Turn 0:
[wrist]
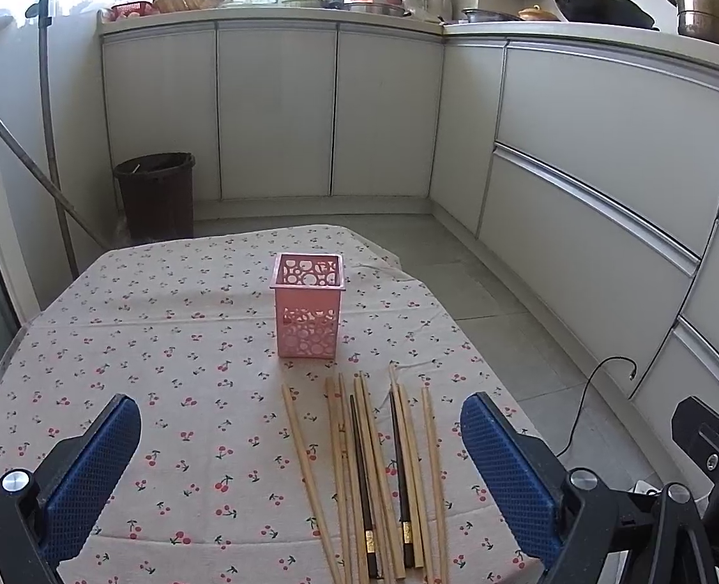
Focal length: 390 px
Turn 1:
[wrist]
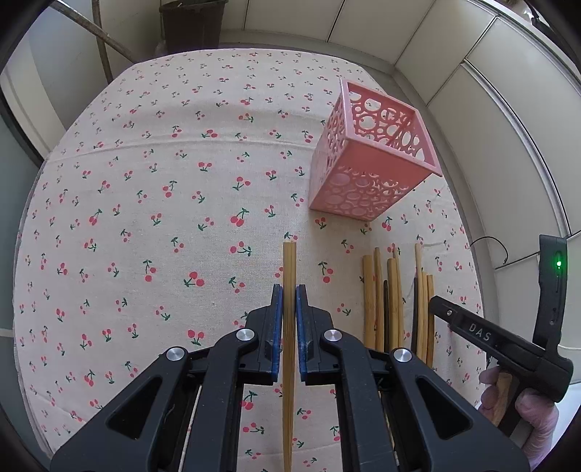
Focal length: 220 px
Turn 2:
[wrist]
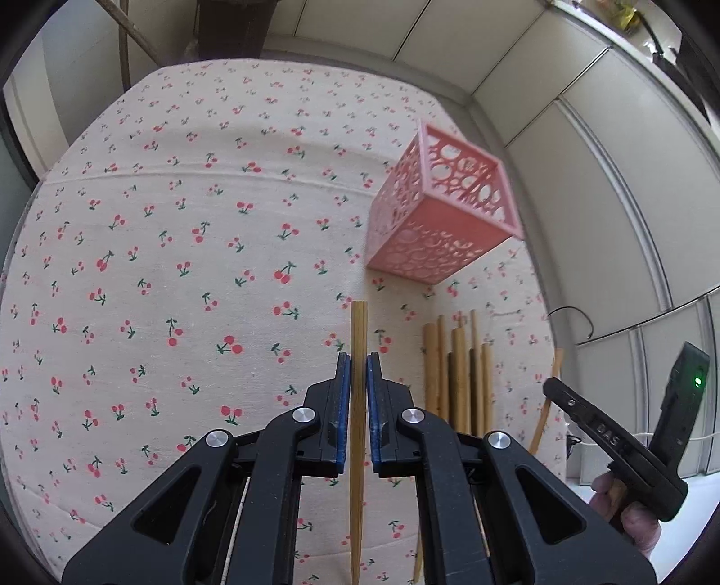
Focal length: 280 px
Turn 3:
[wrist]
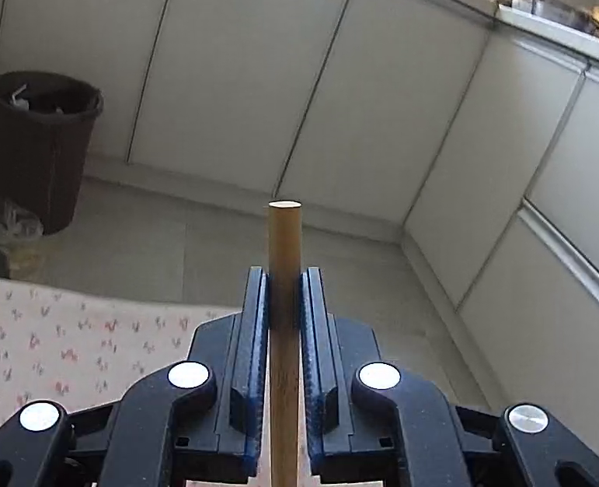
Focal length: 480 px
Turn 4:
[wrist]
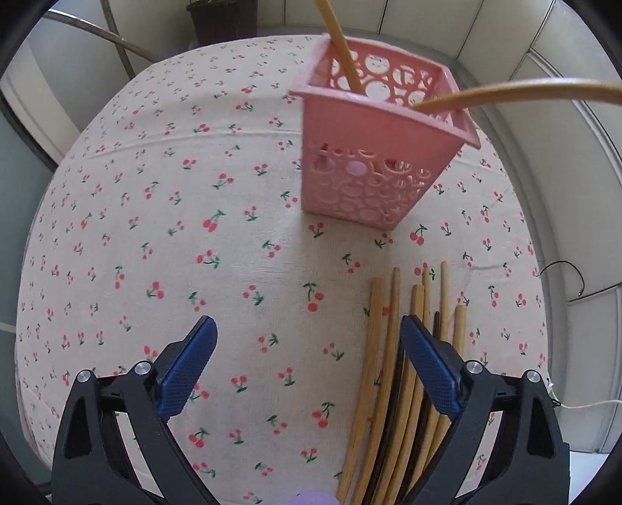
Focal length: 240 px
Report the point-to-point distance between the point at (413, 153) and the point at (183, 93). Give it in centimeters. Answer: 26.8
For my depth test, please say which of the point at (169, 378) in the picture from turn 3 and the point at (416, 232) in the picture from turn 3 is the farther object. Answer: point at (416, 232) in the picture from turn 3
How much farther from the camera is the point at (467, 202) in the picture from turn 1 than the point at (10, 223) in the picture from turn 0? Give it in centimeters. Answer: 22.0
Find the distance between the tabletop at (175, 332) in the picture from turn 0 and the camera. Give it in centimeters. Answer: 46.2
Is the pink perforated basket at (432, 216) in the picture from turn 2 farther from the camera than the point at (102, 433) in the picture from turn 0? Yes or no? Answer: Yes
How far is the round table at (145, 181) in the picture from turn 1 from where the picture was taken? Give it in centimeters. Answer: 18.1
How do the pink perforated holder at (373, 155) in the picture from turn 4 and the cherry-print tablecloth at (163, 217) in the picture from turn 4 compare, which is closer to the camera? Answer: pink perforated holder
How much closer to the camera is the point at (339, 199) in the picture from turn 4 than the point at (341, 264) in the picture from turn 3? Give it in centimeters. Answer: 114.6
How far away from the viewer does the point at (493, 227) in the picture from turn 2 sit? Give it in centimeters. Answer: 15.2
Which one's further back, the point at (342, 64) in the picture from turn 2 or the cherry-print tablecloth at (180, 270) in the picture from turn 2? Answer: point at (342, 64) in the picture from turn 2
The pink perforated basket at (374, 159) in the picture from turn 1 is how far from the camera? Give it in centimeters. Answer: 13.1
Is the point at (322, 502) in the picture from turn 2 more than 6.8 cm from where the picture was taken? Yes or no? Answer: Yes
